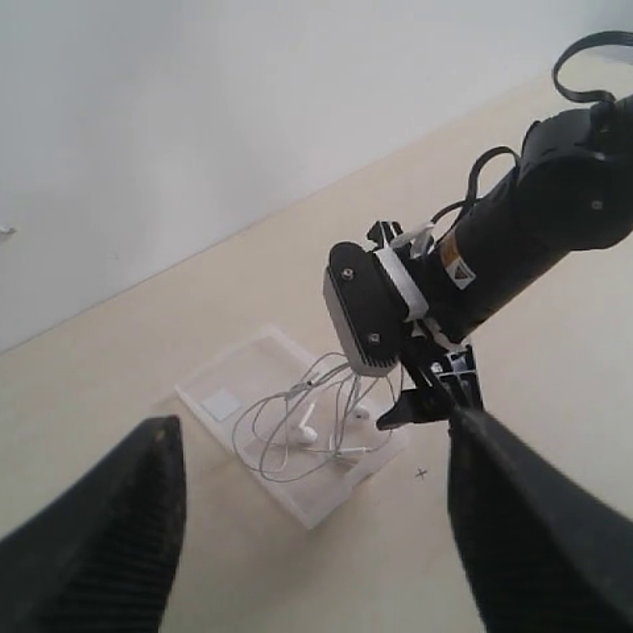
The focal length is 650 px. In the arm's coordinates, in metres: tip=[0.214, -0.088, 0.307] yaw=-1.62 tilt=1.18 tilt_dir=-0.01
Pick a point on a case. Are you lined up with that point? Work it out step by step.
Case: at (319, 501)
Spot straight below the gripper: below the image
Gap right in the image ≈ -0.022 m
Gap up in the image ≈ 0.183 m
Image right, in the arm's axes = (cos(yaw), sin(yaw)) = (cos(-1.62), sin(-1.62)) = (-0.049, -0.999)
Image up, in the arm's axes = (-sin(yaw), cos(yaw)) = (0.999, -0.049)
Move = gap right × image right + gap up × image up = -0.022 × (-0.049, -0.999) + 0.183 × (0.999, -0.049) = (0.184, 0.013) m
Goal = tip + move = (0.214, -0.088) + (0.184, 0.013) = (0.398, -0.075) m
Length of the move = √(0.184² + 0.013²) = 0.184 m
Lined up (within 0.02 m)? 0.184 ≥ 0.02, so no
